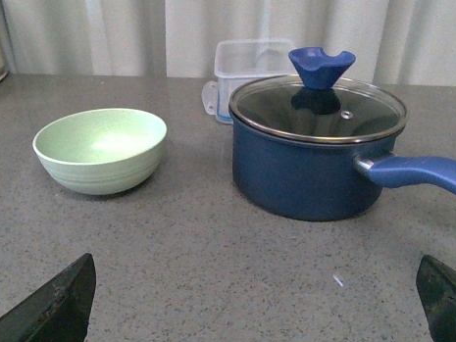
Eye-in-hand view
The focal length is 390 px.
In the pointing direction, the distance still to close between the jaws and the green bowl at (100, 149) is 33.3 centimetres.
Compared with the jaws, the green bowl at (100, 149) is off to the left.
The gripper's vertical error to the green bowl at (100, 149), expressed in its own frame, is 13.0 centimetres down.
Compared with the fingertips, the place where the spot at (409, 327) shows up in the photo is lower.
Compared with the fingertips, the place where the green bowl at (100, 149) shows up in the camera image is higher.
